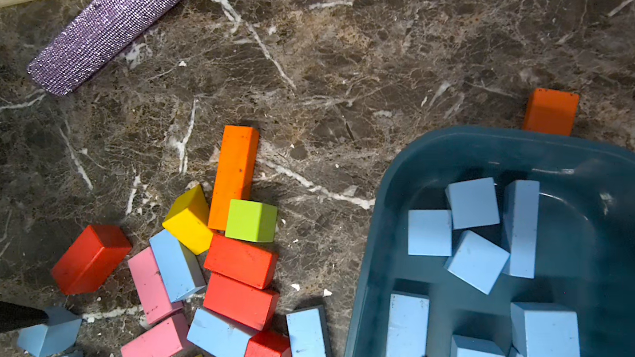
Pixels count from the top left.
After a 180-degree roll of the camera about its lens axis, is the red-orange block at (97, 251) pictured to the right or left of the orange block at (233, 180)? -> Right.
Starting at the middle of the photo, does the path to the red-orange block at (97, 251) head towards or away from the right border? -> Away from.
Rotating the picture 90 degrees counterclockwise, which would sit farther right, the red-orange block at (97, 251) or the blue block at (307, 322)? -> The blue block.
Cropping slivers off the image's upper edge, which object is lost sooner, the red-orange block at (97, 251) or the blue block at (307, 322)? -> The red-orange block.
